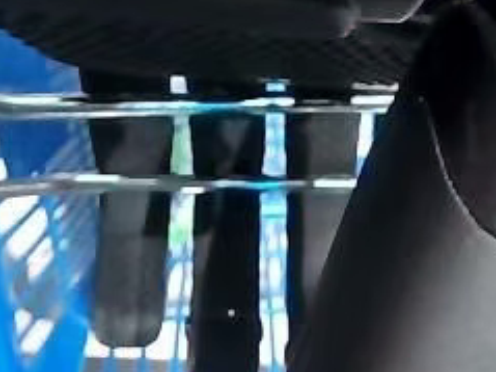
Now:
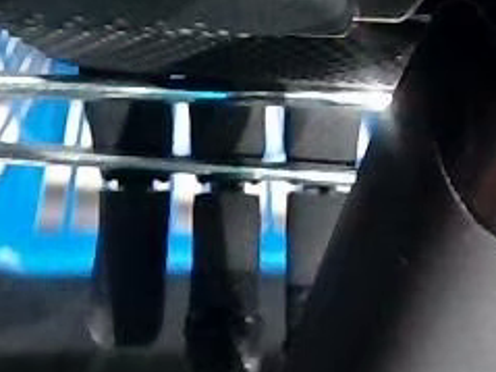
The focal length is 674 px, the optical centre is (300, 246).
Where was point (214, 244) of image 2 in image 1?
moved
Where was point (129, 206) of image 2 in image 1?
moved
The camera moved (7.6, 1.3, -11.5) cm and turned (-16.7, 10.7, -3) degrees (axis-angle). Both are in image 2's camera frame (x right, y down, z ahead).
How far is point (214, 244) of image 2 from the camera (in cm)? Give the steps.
Same point in image 1: it moved, so can't triangulate
Depth by eye ≈ 15.9 cm
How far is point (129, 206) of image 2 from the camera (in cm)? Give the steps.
Same point in image 1: it moved, so can't triangulate
Depth by eye ≈ 14.5 cm
